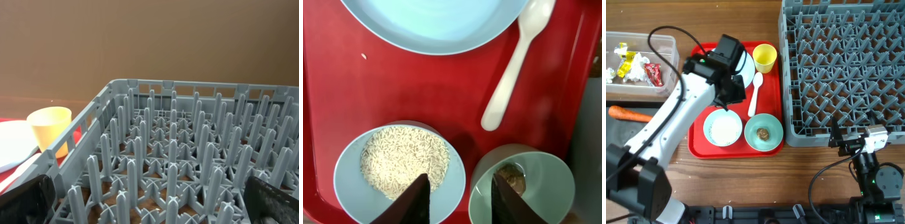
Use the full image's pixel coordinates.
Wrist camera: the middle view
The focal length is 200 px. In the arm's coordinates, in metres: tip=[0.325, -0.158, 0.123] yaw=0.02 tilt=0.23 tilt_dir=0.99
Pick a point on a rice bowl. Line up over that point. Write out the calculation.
Rice bowl: at (400, 177)
Spot straight below the gripper: (445, 112)
Error right in the image ≈ -0.050 m
Error up in the image ≈ -0.072 m
Image right, in the arm's axes = (cos(yaw), sin(yaw)) = (cos(0.02), sin(0.02)) = (1.000, 0.020)
Image up, in the arm's axes = (-sin(yaw), cos(yaw)) = (-0.020, 1.000)
Move = error right × image right + error up × image up = -0.050 × (1.000, 0.020) + (-0.072) × (-0.020, 1.000) = (-0.049, -0.073) m
Goal = tip + move = (0.325, -0.158) + (-0.049, -0.073) = (0.276, -0.231) m
Length of the move = √((-0.049)² + (-0.073)²) = 0.088 m
Lined up to begin with (within 0.02 m)? 0.088 ≥ 0.02, so no
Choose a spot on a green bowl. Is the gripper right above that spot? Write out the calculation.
Green bowl: at (543, 181)
Spot straight below the gripper: (445, 112)
Error right in the image ≈ 0.123 m
Error up in the image ≈ -0.093 m
Image right, in the arm's axes = (cos(yaw), sin(yaw)) = (cos(0.02), sin(0.02)) = (1.000, 0.020)
Image up, in the arm's axes = (-sin(yaw), cos(yaw)) = (-0.020, 1.000)
Move = error right × image right + error up × image up = 0.123 × (1.000, 0.020) + (-0.093) × (-0.020, 1.000) = (0.125, -0.091) m
Goal = tip + move = (0.325, -0.158) + (0.125, -0.091) = (0.450, -0.249) m
Length of the move = √(0.125² + (-0.091)²) = 0.155 m
Lined up (within 0.02 m)? 0.155 ≥ 0.02, so no
